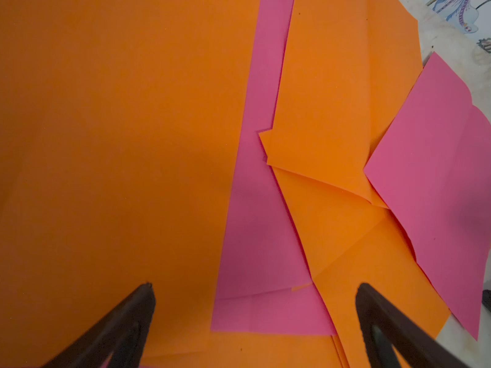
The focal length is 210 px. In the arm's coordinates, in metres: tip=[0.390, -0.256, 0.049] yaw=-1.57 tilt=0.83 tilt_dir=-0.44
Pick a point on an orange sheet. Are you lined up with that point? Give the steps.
Orange sheet: pixel (105, 92)
Where the gripper would land if it went straight down: (231, 281)
Offset right in the picture ≈ -0.079 m
Offset up in the picture ≈ 0.098 m
Picture right, in the arm's axes = (cos(yaw), sin(yaw)) = (cos(-1.57), sin(-1.57)) = (0.001, -1.000)
Picture up, in the arm's axes = (-sin(yaw), cos(yaw)) = (1.000, 0.001)
Move = offset right × picture right + offset up × picture up = -0.079 × (0.001, -1.000) + 0.098 × (1.000, 0.001) = (0.098, 0.079) m
Target = tip + move = (0.390, -0.256) + (0.098, 0.079) = (0.488, -0.177) m
Distance to move = √(0.098² + 0.079²) = 0.126 m
Lined up (within 0.02 m)? 0.126 ≥ 0.02, so no
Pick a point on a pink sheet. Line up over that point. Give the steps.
Pink sheet: pixel (434, 167)
Where the gripper would land if it went straight down: (231, 281)
Offset right in the picture ≈ 0.229 m
Offset up in the picture ≈ 0.093 m
Picture right, in the arm's axes = (cos(yaw), sin(yaw)) = (cos(-1.57), sin(-1.57)) = (0.001, -1.000)
Picture up, in the arm's axes = (-sin(yaw), cos(yaw)) = (1.000, 0.001)
Move = offset right × picture right + offset up × picture up = 0.229 × (0.001, -1.000) + 0.093 × (1.000, 0.001) = (0.093, -0.229) m
Target = tip + move = (0.390, -0.256) + (0.093, -0.229) = (0.483, -0.485) m
Distance to move = √(0.093² + (-0.229)²) = 0.247 m
Lined up to begin with (within 0.02 m)? 0.247 ≥ 0.02, so no
